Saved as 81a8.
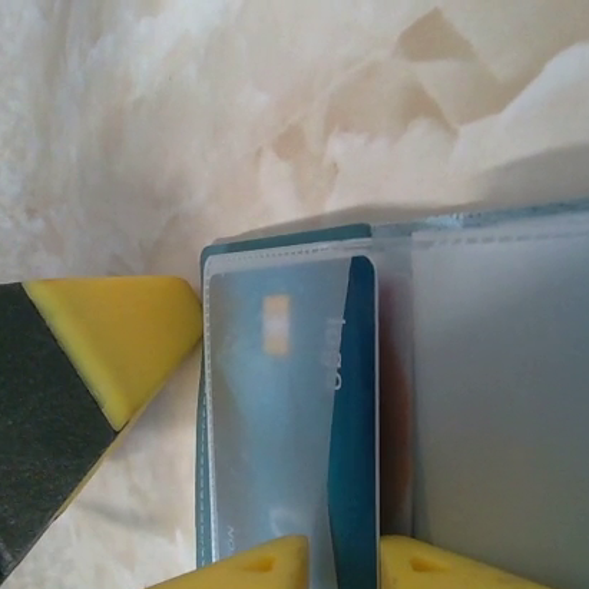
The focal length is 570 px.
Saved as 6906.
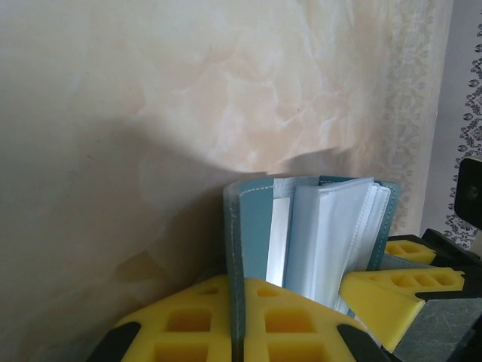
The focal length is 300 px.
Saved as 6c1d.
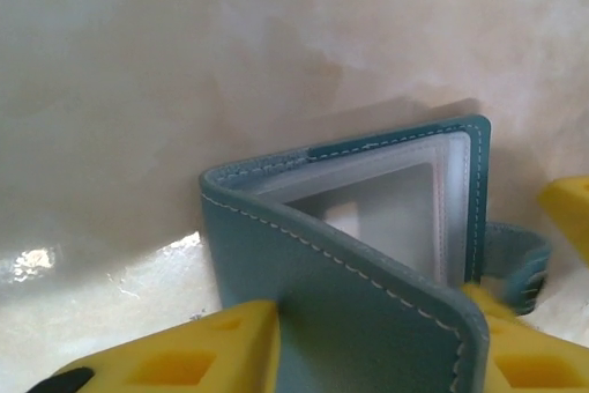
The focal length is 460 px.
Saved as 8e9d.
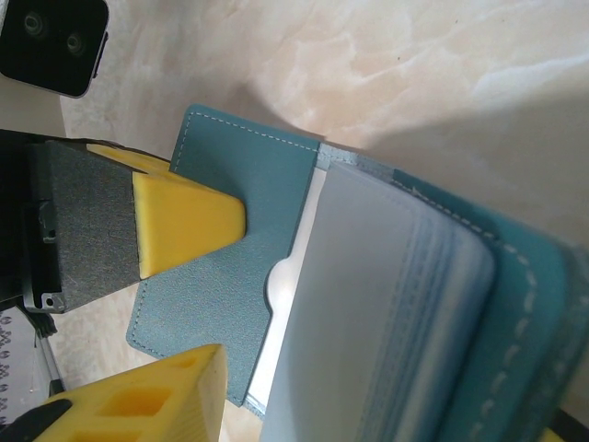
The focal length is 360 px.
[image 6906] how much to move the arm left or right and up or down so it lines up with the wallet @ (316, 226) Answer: Right: 1.2 inches and up: 0.2 inches.
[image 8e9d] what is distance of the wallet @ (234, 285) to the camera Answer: Approximately 5.3 inches.
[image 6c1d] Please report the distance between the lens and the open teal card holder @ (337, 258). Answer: Approximately 2.8 inches.
